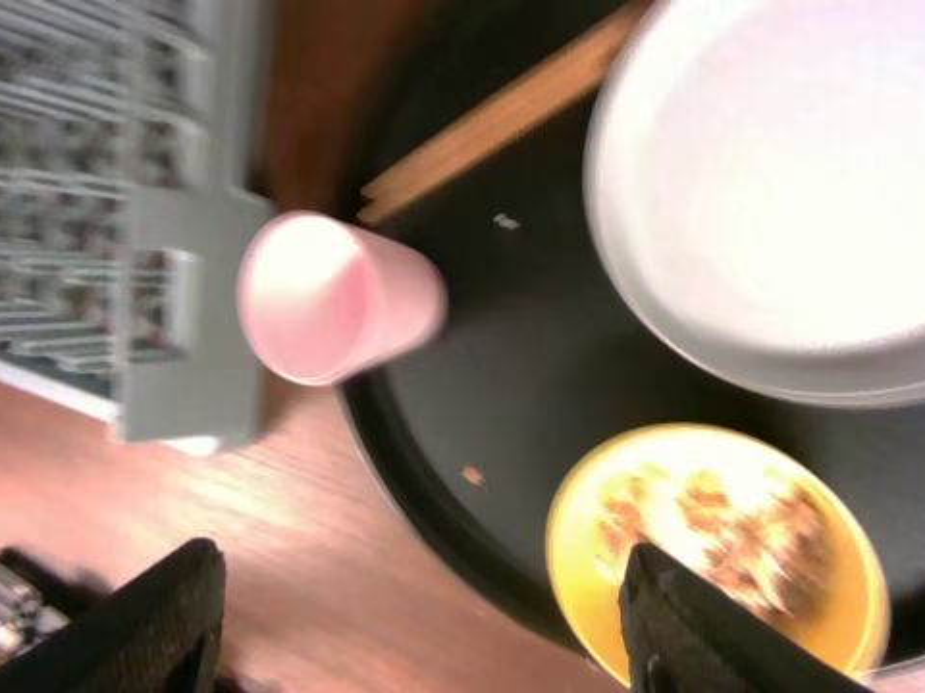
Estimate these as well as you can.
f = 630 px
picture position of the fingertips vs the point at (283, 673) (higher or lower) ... higher
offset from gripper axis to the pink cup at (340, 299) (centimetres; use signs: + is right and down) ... -4.4, 4.7
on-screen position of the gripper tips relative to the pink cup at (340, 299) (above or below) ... below
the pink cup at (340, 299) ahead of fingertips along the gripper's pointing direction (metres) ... 0.246
